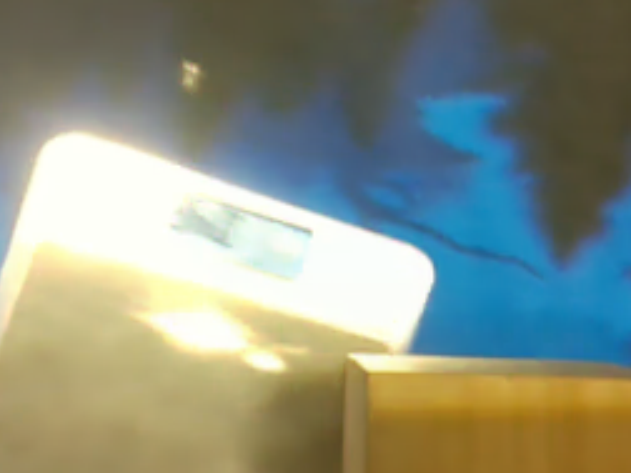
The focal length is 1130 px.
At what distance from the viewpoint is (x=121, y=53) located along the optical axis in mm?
307

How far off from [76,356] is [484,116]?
12.9 centimetres

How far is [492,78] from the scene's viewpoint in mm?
314

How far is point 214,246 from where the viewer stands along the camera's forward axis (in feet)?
0.98

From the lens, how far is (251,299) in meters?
0.30

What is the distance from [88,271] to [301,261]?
0.06 meters

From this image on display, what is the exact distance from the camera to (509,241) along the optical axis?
31.5 centimetres

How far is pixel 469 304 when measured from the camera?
1.030 feet

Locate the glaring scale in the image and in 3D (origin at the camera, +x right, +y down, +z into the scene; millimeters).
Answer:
(148,404), at (-44, 44, 299)

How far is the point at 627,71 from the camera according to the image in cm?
31.7

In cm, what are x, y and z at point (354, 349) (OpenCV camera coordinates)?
(1.0, 3.0, 30.2)

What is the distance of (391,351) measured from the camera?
0.995 feet

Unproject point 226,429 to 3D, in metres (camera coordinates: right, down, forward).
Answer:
(-0.024, 0.051, 0.300)

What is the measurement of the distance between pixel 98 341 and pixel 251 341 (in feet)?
0.13

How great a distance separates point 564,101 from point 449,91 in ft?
0.11
